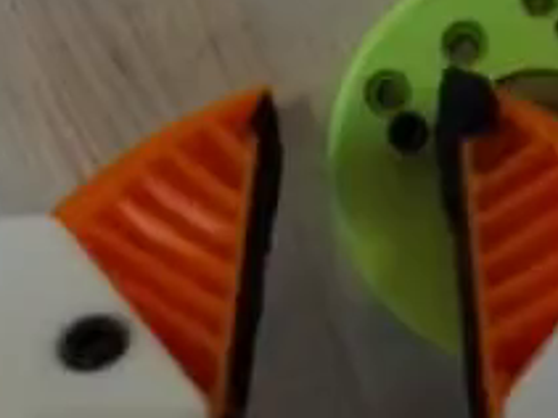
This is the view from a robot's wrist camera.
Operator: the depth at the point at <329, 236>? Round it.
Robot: Relative to the camera, the point at <329, 236> sits at a depth of 0.23 meters.
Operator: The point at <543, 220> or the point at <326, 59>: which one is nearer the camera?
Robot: Between the point at <326, 59> and the point at <543, 220>, the nearer to the camera turns out to be the point at <543, 220>.
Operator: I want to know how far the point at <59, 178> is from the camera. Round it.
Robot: Measured from the camera, the point at <59, 178> is 0.23 meters away.
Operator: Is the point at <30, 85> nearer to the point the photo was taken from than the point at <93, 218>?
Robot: no
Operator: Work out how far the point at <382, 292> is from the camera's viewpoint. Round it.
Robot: The depth of the point at <382, 292> is 0.21 meters.
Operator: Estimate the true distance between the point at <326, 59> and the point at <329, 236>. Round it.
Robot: The Euclidean distance from the point at <326, 59> to the point at <329, 236> measures 0.04 meters.
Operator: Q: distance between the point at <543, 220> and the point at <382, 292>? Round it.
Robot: The estimated distance from the point at <382, 292> to the point at <543, 220> is 0.06 meters.
